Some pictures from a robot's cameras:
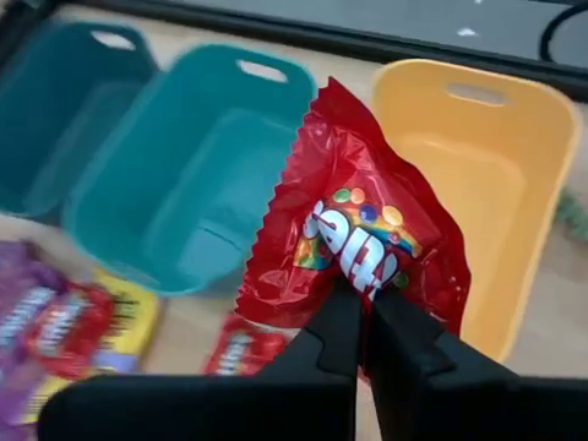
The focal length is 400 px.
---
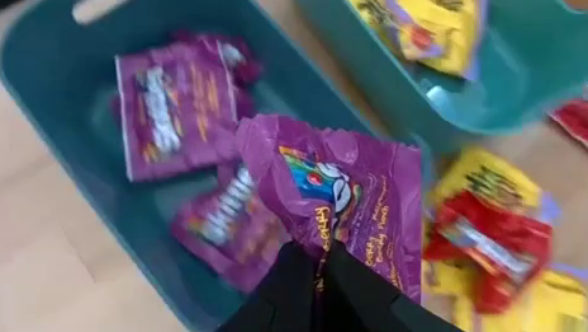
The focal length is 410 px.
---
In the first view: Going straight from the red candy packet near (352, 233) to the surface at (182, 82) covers 318 mm.
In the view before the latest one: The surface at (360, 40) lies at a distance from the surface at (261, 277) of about 357 mm.
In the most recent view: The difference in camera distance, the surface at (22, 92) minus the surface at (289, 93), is -83 mm.
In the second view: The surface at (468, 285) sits 258 mm from the camera.
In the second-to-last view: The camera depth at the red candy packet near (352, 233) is 96 mm.
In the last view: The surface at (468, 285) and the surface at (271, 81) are 186 mm apart.
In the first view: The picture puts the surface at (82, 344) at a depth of 331 mm.
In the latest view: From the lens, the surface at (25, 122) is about 272 mm away.
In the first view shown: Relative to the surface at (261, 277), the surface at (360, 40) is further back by 288 mm.
